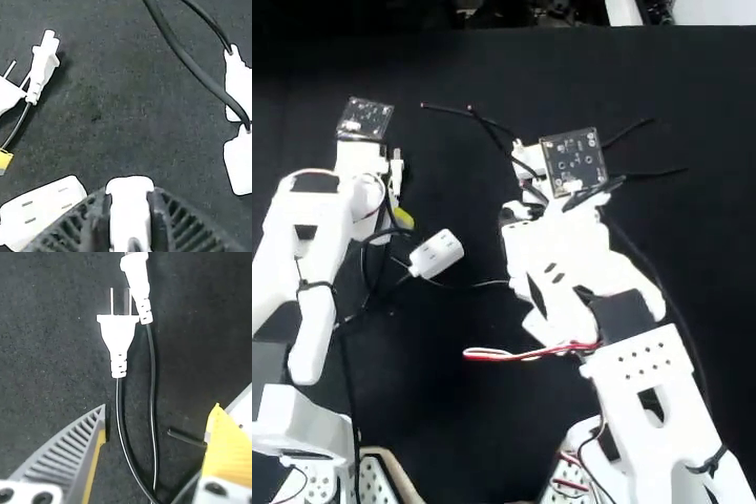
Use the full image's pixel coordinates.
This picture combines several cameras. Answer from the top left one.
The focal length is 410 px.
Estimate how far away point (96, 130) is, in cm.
27.4
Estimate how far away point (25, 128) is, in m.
0.279
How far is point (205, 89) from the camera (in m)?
0.279
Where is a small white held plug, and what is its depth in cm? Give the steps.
Location: (129, 228)
Opposite edges: (108, 223), (150, 221)
Size in pixels = √((150 - 108)² + (223 - 221)²) = 42 px
Physical size ≈ 1.2 cm
Distance from the camera = focal length · physical size / size in pixels = 410 · 1.2 / 42 = 11.7 cm
